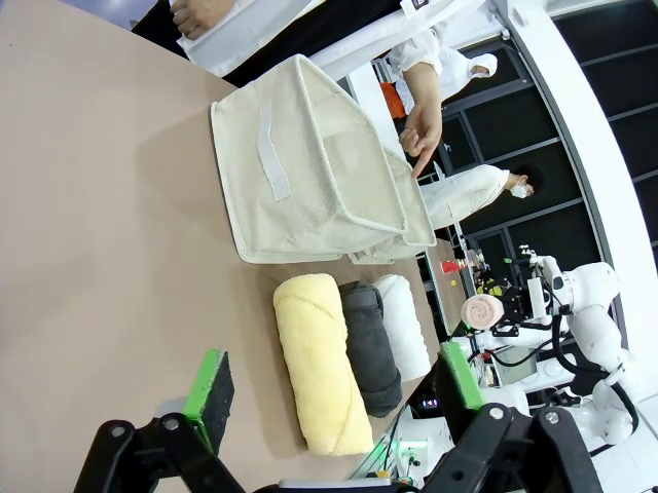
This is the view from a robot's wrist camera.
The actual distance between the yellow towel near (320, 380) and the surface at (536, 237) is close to four hundred thirty-seven centimetres.
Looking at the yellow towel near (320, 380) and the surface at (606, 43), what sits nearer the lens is the yellow towel near (320, 380).
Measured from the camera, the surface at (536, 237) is three hundred ninety-seven centimetres away.
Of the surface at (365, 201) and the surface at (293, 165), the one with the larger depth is the surface at (365, 201).
